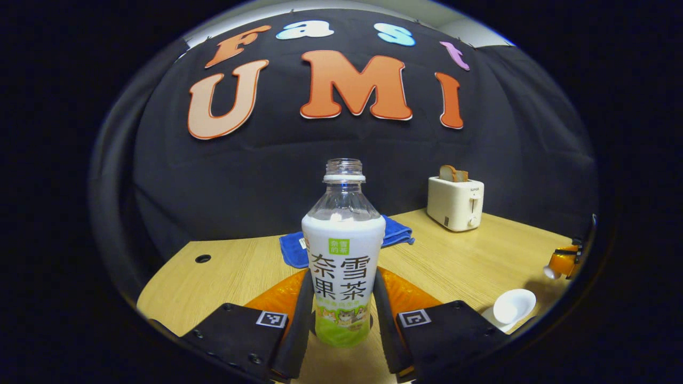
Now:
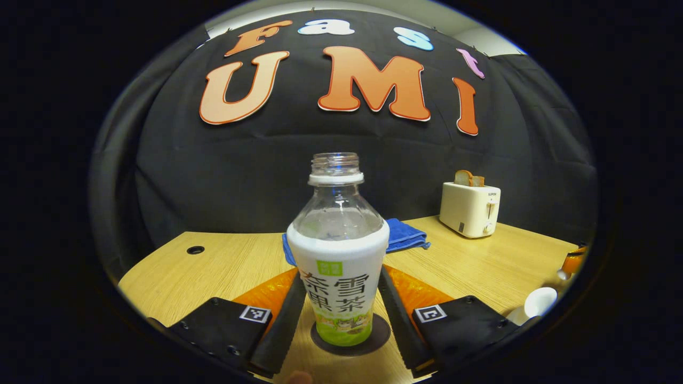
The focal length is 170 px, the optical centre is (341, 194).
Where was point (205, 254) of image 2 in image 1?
[212, 262]
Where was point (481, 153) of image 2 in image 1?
[467, 146]
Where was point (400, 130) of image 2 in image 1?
[382, 131]
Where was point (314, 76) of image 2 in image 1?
[295, 83]
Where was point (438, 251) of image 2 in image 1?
[422, 246]
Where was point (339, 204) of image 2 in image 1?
moved
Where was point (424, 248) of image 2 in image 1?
[409, 244]
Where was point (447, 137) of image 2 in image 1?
[431, 134]
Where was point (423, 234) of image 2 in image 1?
[409, 230]
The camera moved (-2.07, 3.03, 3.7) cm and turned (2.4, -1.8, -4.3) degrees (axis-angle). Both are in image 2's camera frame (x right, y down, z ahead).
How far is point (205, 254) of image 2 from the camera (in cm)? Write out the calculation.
In image 1: (212, 262)
Lens distortion: too large to triangulate
Depth by eye ≈ 30.2 cm
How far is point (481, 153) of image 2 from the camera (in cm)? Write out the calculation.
In image 1: (467, 146)
Lens distortion: too large to triangulate
Depth by eye ≈ 65.7 cm
